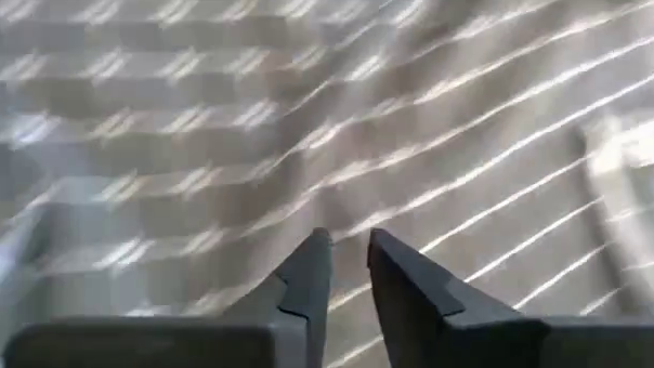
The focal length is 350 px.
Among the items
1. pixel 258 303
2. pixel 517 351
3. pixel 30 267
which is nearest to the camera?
pixel 517 351

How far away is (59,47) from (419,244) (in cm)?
21.2

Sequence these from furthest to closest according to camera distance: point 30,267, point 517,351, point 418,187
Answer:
1. point 418,187
2. point 30,267
3. point 517,351

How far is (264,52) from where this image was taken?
0.649 feet

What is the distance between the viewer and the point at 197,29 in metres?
0.187

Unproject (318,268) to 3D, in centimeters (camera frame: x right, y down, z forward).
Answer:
(-0.2, 1.9, 7.6)

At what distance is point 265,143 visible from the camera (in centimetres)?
19.0

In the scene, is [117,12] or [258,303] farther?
[117,12]

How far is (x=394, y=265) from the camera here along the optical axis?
79 millimetres

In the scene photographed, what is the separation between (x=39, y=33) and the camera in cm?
16.4

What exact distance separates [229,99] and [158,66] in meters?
0.038

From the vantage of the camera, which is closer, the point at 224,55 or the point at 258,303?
the point at 258,303

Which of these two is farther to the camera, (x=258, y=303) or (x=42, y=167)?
(x=42, y=167)

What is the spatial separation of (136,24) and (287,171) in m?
0.106

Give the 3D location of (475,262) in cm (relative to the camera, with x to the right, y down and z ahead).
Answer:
(9.2, 4.9, 21.6)

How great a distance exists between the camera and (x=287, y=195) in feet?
0.612

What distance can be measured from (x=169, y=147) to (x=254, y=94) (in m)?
0.053

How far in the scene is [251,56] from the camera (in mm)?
195

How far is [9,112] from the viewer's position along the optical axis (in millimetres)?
156

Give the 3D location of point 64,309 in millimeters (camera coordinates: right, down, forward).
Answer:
(-115, 55, 151)

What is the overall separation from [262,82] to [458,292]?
16.2cm

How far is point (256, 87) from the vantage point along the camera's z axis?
0.634 ft

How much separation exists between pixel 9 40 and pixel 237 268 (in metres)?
0.148
